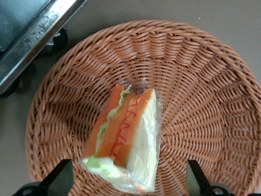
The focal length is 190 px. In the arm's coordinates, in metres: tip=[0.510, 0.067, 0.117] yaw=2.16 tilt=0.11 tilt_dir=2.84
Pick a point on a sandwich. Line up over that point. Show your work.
Sandwich: pixel (126, 136)
Going straight down, the gripper lands at: (131, 163)
Error right in the image ≈ -0.003 m
Error up in the image ≈ 0.022 m
Image right, in the arm's axes = (cos(yaw), sin(yaw)) = (cos(2.16), sin(2.16)) = (-0.556, 0.831)
Image up, in the arm's axes = (-sin(yaw), cos(yaw)) = (-0.831, -0.556)
Move = error right * image right + error up * image up = -0.003 * (-0.556, 0.831) + 0.022 * (-0.831, -0.556) = (-0.017, -0.015) m
Target = tip + move = (0.510, 0.067) + (-0.017, -0.015) = (0.493, 0.052) m
Length of the move = sqrt((-0.017)^2 + (-0.015)^2) = 0.023 m
Lined up before moving (within 0.02 m)? 0.023 >= 0.02, so no
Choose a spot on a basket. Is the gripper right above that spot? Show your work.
Basket: pixel (214, 104)
Going straight down, the gripper lands at: (131, 163)
Error right in the image ≈ 0.118 m
Error up in the image ≈ 0.036 m
Image right, in the arm's axes = (cos(yaw), sin(yaw)) = (cos(2.16), sin(2.16)) = (-0.556, 0.831)
Image up, in the arm's axes = (-sin(yaw), cos(yaw)) = (-0.831, -0.556)
Move = error right * image right + error up * image up = 0.118 * (-0.556, 0.831) + 0.036 * (-0.831, -0.556) = (-0.096, 0.078) m
Target = tip + move = (0.510, 0.067) + (-0.096, 0.078) = (0.414, 0.145) m
Length of the move = sqrt((-0.096)^2 + 0.078^2) = 0.124 m
Lined up (within 0.02 m)? 0.124 >= 0.02, so no
